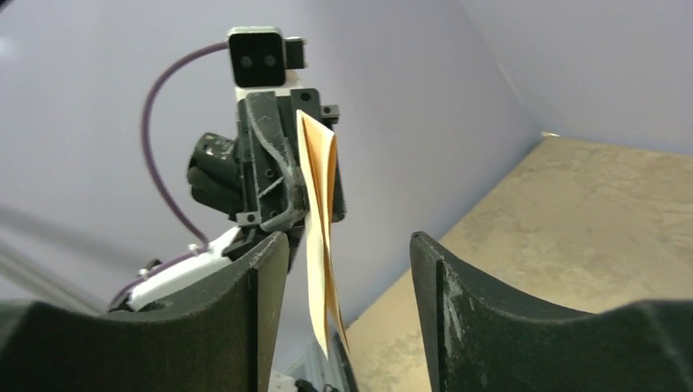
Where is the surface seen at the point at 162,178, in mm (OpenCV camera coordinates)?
(-399, -47, 737)

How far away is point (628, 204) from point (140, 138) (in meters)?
0.904

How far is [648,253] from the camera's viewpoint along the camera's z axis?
505 millimetres

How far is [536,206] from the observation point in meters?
0.722

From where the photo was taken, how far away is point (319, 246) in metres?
0.161

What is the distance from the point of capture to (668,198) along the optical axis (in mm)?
541

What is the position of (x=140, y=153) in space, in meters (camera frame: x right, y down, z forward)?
(-0.433, -0.095, 0.716)

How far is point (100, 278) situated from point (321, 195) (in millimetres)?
836

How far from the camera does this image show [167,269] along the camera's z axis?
17.29 inches

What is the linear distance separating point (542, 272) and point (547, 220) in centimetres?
12.1

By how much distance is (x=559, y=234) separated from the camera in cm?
63.4

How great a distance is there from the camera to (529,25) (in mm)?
655

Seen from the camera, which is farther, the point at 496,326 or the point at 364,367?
the point at 364,367

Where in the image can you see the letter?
(319, 237)

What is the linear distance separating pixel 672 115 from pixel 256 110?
25.24 inches

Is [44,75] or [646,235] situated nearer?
[646,235]

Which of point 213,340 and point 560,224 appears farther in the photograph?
point 560,224

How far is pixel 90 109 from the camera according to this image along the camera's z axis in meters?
0.675
